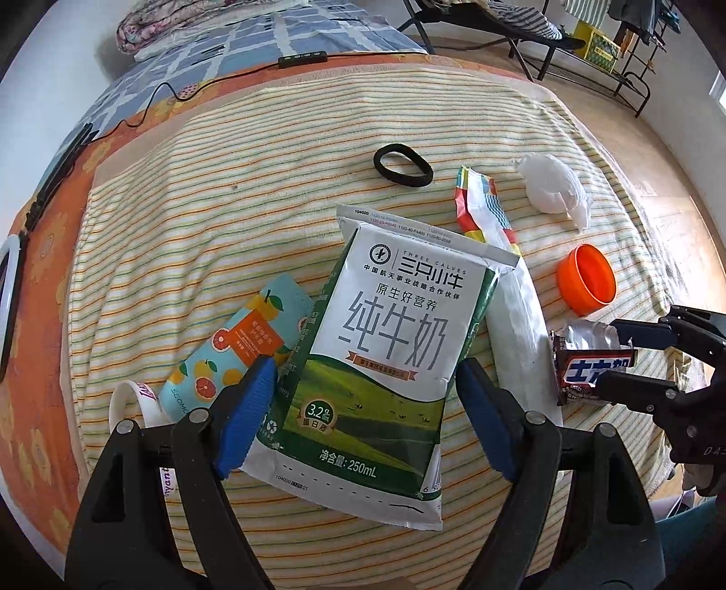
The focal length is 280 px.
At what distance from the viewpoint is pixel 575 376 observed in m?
0.11

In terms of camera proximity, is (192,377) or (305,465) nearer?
(305,465)

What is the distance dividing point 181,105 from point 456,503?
473 mm

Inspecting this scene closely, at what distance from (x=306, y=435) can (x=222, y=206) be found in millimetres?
148

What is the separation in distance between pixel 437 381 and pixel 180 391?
12.3 cm

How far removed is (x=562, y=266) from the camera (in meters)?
0.15

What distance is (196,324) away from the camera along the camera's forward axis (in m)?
0.13

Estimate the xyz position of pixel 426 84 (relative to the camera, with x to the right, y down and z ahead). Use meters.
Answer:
(0.064, -0.208, 0.229)

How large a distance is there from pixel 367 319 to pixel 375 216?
0.05 meters

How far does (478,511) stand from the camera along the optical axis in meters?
0.10

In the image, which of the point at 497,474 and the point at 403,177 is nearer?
the point at 497,474

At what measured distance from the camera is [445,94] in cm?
22.6

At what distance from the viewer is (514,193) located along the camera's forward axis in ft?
0.59

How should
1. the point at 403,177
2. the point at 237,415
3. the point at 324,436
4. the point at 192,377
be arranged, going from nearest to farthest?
the point at 237,415 → the point at 324,436 → the point at 192,377 → the point at 403,177

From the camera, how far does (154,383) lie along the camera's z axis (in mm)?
119

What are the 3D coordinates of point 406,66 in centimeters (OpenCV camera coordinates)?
(4.9, -25.2, 24.5)

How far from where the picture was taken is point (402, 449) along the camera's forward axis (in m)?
0.09

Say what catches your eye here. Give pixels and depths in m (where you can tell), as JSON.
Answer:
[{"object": "black hair tie", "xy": [403, 166]}, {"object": "fruit-printed packet", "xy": [241, 345], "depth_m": 0.125}, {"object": "striped towel", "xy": [227, 204], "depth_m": 0.164}, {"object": "flattened green-and-white milk carton", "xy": [390, 345], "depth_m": 0.105}, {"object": "white band", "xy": [132, 404]}]
